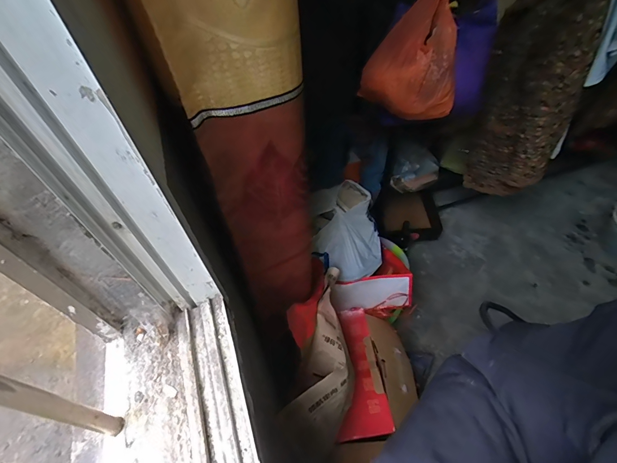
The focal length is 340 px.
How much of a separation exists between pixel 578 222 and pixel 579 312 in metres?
0.640

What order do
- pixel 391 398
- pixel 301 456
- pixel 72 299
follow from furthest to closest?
pixel 391 398
pixel 301 456
pixel 72 299

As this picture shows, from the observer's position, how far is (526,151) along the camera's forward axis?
1.016 metres

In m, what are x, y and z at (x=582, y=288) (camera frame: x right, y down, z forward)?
(1.247, 0.260, 1.546)

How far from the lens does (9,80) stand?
0.208m

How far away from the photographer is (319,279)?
1.034 metres

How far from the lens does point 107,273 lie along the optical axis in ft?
1.234

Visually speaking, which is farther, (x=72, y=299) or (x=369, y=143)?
(x=369, y=143)

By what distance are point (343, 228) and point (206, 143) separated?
0.734 m

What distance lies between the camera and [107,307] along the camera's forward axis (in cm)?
41.0

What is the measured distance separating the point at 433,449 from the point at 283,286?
0.513m

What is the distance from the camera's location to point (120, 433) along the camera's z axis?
14.64 inches

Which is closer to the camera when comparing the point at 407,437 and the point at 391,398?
the point at 407,437

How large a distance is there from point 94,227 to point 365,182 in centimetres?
111.8

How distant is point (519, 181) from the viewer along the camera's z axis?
1080 millimetres

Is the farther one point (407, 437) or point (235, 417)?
point (235, 417)

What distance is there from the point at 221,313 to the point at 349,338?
0.620 meters

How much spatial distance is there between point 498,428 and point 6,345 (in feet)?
6.033

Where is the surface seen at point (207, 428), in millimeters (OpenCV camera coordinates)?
(-110, 214, 370)

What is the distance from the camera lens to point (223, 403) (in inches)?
14.78

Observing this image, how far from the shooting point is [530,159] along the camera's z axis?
3.352 feet

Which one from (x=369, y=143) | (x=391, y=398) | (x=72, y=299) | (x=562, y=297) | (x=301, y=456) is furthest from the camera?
(x=562, y=297)

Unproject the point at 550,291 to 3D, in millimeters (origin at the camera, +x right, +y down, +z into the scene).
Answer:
(1107, 273, 1553)
